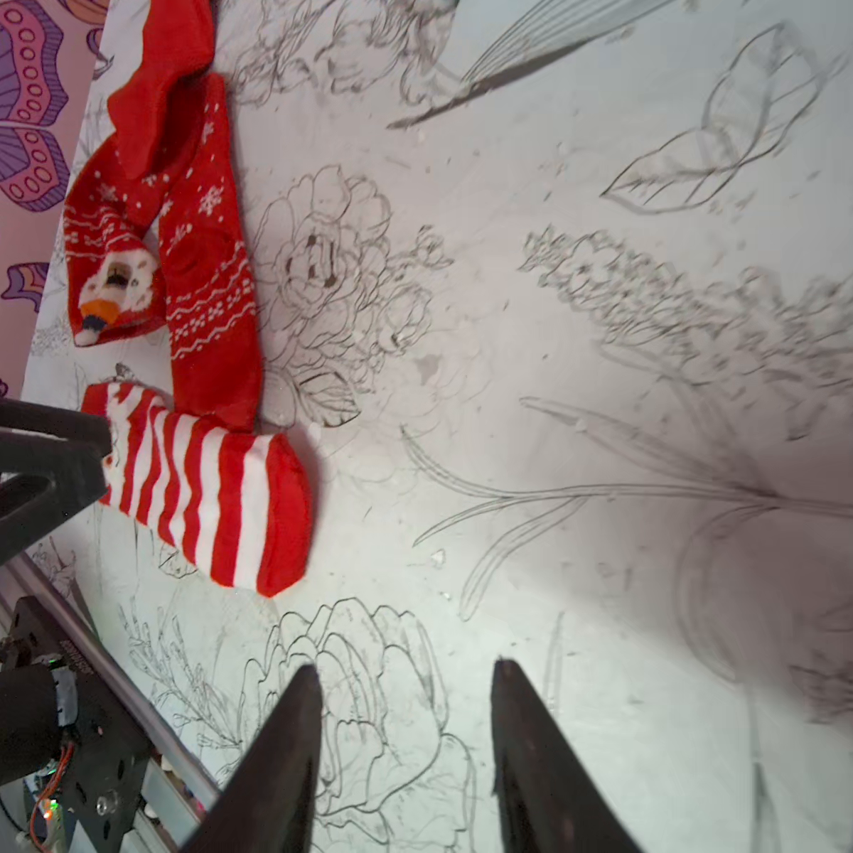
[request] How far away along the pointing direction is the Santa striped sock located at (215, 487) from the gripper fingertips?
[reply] 14.8 centimeters.
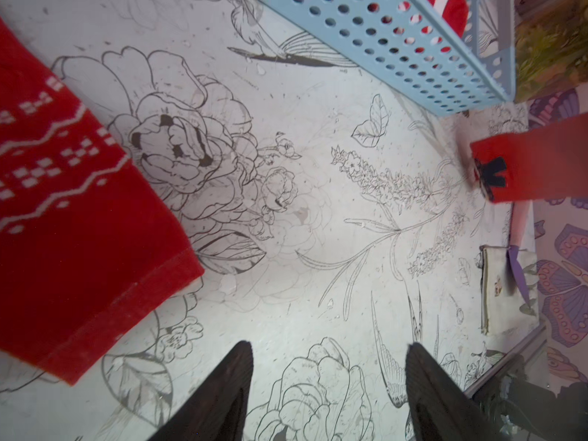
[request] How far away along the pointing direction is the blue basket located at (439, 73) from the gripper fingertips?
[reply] 20.6 centimeters.
